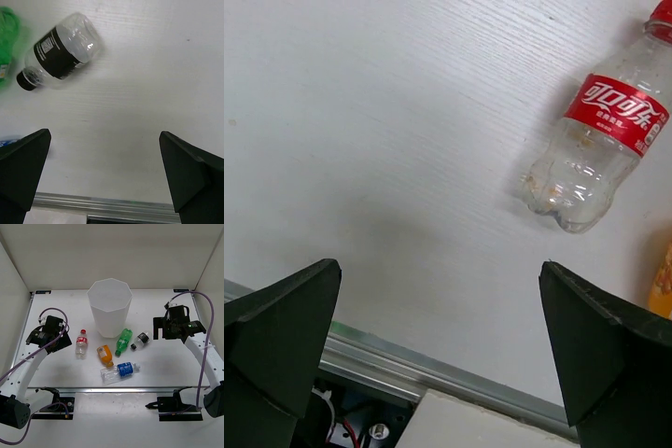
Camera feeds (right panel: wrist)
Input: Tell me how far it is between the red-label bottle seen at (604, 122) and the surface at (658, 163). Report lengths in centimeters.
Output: 9.8
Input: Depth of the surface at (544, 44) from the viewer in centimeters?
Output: 26.3
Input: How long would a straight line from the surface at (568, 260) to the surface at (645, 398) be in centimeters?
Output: 25.3
